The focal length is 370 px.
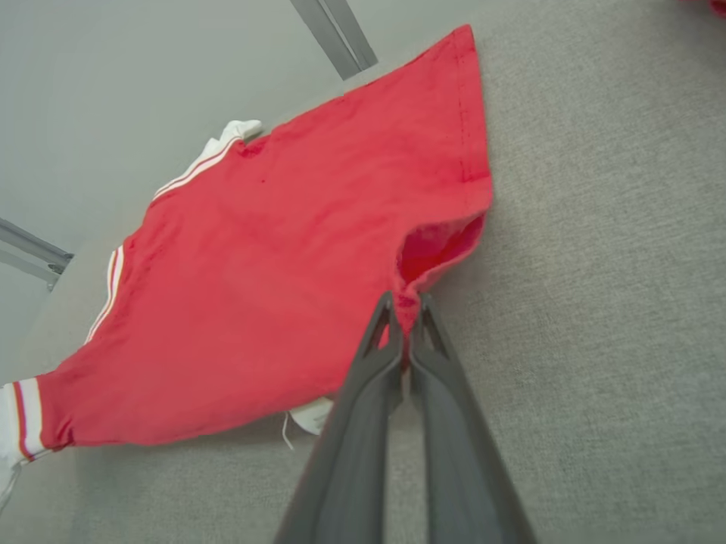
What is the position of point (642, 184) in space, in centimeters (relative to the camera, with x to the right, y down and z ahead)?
(14.0, -4.4, 17.4)

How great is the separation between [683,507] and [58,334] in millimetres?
604

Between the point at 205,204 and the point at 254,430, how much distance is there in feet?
0.826

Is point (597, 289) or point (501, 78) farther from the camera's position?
point (501, 78)

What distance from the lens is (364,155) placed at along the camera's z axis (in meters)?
0.295

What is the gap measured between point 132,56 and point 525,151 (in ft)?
2.494

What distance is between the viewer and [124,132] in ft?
2.668

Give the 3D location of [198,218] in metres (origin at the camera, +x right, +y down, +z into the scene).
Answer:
(-0.166, -0.055, 0.394)

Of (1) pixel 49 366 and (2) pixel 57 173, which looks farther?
(2) pixel 57 173

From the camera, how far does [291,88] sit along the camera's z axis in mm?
725

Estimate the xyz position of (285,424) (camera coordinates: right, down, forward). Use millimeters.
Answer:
(-46, 91, 226)

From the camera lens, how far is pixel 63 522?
0.309 m

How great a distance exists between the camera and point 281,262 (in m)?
0.275

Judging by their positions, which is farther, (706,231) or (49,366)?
(49,366)

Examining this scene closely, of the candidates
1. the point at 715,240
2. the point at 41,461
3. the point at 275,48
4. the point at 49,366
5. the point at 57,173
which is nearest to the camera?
the point at 715,240

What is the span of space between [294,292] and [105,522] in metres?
0.227

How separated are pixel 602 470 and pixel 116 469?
13.04 inches

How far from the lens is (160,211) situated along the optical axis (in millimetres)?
458

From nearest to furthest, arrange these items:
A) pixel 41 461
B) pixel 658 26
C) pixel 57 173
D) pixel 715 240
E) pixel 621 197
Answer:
1. pixel 715 240
2. pixel 621 197
3. pixel 658 26
4. pixel 41 461
5. pixel 57 173

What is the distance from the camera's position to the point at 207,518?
0.761ft

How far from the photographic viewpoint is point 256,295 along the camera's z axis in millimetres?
272

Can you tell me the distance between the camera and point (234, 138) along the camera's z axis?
43.6 centimetres

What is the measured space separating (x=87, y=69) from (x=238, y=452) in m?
0.801
